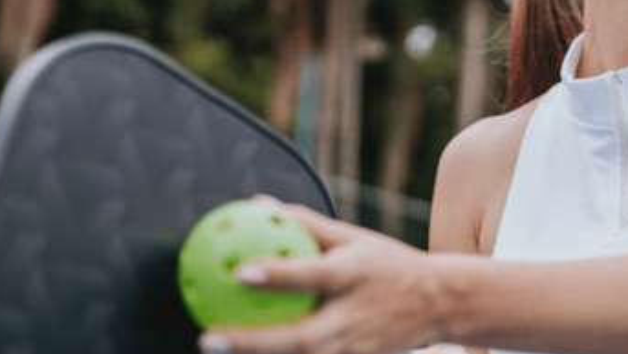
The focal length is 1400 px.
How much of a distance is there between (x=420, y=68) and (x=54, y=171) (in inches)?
952

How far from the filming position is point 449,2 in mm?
22218

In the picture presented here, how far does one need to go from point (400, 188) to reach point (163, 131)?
2305 cm

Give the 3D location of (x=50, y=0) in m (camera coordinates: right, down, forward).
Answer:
(-3.13, -2.09, 17.07)

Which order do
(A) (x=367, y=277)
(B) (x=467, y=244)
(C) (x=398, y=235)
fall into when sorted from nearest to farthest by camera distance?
(A) (x=367, y=277) → (B) (x=467, y=244) → (C) (x=398, y=235)

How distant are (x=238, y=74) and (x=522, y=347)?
984 inches

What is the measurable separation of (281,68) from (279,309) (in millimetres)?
18956

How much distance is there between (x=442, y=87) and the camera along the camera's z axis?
84.0ft

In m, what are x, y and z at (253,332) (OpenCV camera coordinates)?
(-0.04, 0.11, 0.98)

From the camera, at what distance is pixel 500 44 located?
234 centimetres

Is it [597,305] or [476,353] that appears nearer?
[597,305]

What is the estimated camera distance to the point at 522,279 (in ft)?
3.34

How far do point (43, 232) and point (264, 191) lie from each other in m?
0.26

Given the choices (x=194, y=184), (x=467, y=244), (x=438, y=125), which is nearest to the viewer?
(x=194, y=184)

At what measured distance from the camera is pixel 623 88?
155 centimetres

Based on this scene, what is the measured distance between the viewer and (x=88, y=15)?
77.9ft

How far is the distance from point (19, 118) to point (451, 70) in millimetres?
24545

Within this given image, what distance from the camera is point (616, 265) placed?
3.41 ft

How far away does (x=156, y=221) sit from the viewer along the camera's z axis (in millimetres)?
1139

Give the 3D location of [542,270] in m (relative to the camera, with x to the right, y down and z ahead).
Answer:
(0.17, 0.07, 1.03)

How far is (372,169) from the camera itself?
25.3m

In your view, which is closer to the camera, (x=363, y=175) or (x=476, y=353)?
(x=476, y=353)

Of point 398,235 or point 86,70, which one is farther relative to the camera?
point 398,235
